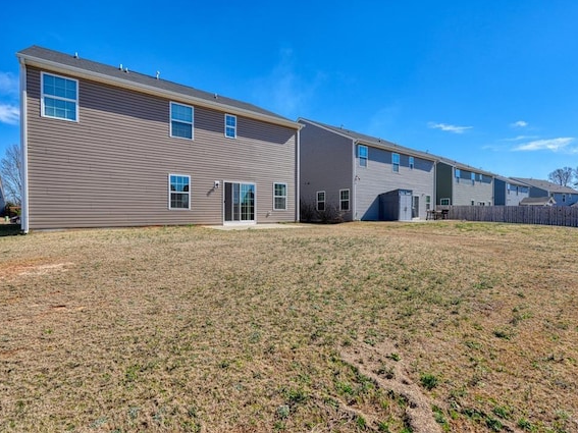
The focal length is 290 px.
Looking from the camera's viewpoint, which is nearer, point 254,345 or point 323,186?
point 254,345

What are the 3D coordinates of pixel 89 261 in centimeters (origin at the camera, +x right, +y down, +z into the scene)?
(-371, 83, 552)

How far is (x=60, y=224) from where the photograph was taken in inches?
389

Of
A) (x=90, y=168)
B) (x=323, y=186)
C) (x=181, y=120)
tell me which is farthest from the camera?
(x=323, y=186)

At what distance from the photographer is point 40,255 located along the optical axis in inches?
235

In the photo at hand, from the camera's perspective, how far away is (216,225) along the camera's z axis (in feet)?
42.2

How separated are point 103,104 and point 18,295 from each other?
29.5 feet

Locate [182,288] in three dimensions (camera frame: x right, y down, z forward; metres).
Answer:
(-1.50, 1.02, 4.18)

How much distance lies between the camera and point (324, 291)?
4.07m

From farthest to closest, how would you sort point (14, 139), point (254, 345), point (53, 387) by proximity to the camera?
point (14, 139)
point (254, 345)
point (53, 387)

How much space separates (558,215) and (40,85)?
24.3 m

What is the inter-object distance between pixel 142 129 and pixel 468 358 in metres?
12.3

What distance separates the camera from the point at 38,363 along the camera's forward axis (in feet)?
7.73

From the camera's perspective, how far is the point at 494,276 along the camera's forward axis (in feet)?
16.0

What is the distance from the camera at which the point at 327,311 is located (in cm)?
343

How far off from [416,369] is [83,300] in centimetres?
383

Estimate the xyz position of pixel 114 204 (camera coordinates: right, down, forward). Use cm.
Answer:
(-636, -45, 1085)

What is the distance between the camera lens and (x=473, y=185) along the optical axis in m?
29.4

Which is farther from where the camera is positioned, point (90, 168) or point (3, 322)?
point (90, 168)

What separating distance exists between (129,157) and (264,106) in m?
8.61

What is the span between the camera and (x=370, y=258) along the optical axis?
6069 mm

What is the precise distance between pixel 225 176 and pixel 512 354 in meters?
12.3

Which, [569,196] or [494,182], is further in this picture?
[569,196]
